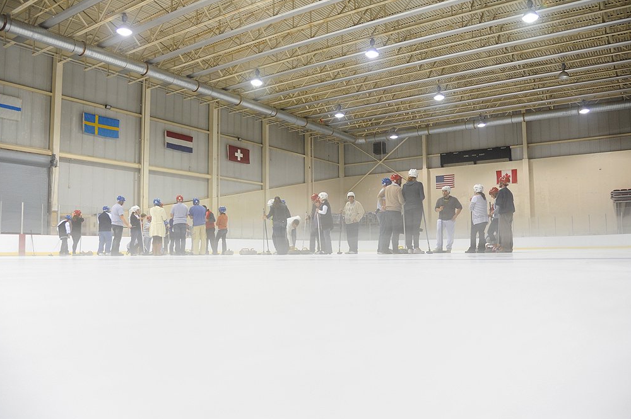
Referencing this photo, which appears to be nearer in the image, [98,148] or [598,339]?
[598,339]

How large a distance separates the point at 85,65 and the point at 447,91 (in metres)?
14.1

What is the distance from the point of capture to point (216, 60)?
60.6ft

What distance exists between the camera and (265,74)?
20.0 metres

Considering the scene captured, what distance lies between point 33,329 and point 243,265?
11.2 ft

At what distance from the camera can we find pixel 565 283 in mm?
1915

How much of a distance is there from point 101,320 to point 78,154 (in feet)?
58.0

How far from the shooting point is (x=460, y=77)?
19720 millimetres

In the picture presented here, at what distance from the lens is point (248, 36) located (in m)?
16.7

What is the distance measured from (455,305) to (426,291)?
16.7 inches

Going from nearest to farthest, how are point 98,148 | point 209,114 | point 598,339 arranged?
point 598,339
point 98,148
point 209,114

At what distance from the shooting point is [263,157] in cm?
2430

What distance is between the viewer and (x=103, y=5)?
14.6 metres

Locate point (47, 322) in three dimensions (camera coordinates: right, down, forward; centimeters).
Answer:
(-61, 26, 111)

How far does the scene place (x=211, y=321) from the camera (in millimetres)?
1058

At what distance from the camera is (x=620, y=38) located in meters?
16.8

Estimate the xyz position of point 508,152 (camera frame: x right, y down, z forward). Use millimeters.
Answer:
(10070, -2988, 25055)

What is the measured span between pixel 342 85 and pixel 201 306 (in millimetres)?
20249

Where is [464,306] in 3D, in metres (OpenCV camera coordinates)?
(0.40, 0.26, 1.29)

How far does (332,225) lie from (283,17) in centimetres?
682

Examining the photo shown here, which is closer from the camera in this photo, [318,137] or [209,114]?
[209,114]

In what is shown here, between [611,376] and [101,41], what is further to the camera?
[101,41]

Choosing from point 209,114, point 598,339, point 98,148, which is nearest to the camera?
point 598,339
